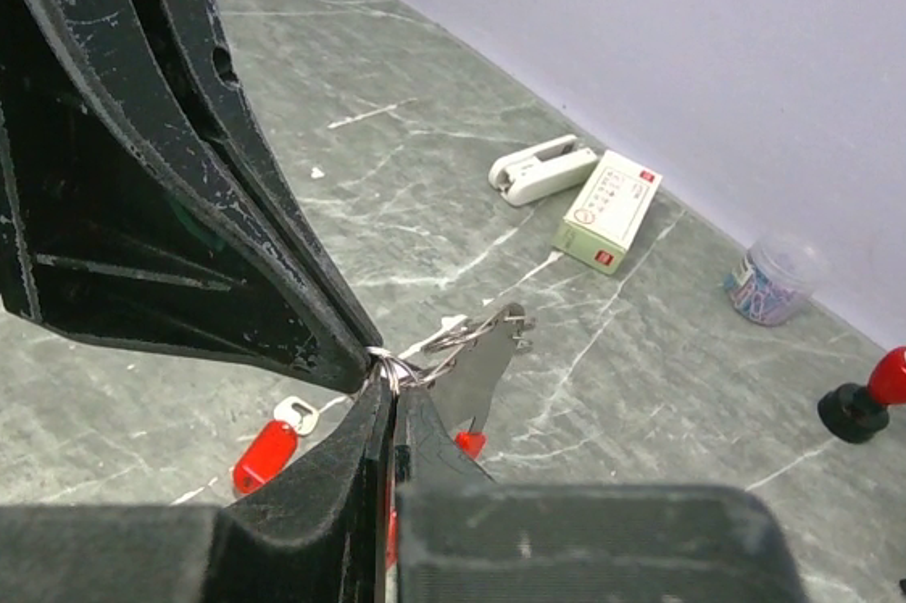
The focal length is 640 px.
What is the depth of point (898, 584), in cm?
39.5
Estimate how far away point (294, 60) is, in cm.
62.2
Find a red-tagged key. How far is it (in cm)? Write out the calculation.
Pixel: (273, 447)
Edge pixels: (238, 491), (291, 426)
Span in the image = √((291 − 238)² + (491 − 426)²) = 84 px
Actual span ≈ 4.7 cm
Depth = focal length × actual span ÷ span in the image = 640 × 4.7 ÷ 84 = 35.8 cm
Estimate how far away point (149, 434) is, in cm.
36.1
